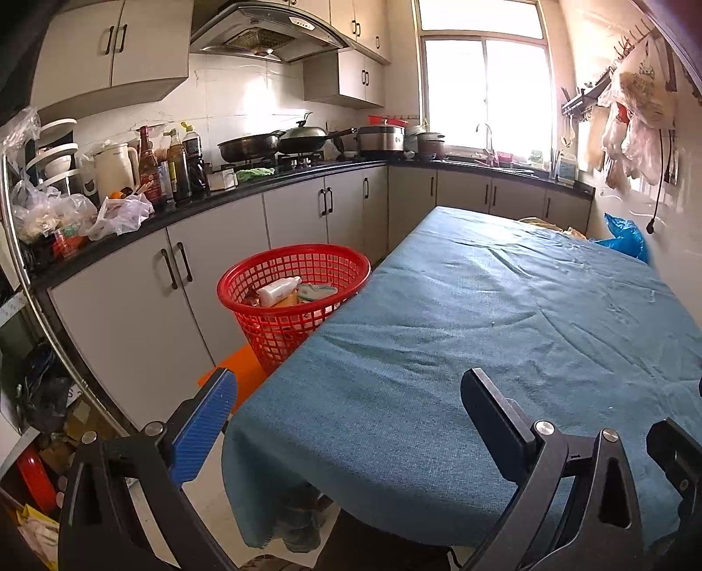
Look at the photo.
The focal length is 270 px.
pixel (424,406)/pixel (192,490) farther from lens: Pixel (192,490)
worktop in view: Yes
pixel (379,99)–pixel (340,492) distance: 252.0 cm
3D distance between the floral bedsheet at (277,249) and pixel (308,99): Not in this picture
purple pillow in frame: No
